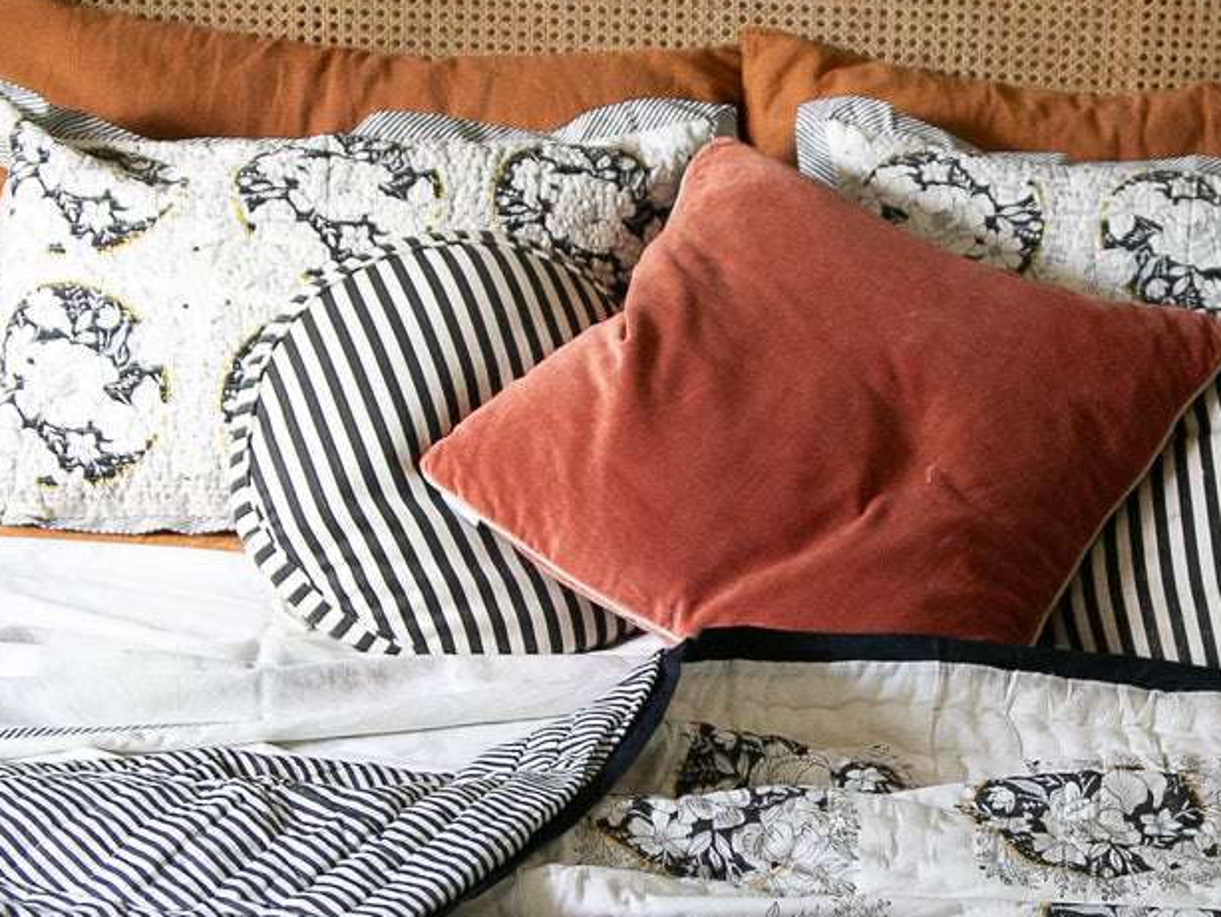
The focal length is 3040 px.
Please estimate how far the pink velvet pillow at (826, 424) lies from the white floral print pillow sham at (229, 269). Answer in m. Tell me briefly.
Close to 0.56 metres.
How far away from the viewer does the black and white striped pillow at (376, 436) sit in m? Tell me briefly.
Maybe 2.45 metres.
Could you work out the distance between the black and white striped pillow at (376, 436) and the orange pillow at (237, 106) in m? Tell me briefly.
roughly 0.57 metres
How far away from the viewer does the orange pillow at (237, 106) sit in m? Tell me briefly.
2.87 metres or so.
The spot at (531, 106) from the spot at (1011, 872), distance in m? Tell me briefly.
It's about 1.19 metres.
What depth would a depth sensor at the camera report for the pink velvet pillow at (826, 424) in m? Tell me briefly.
Estimated at 2.40 metres.
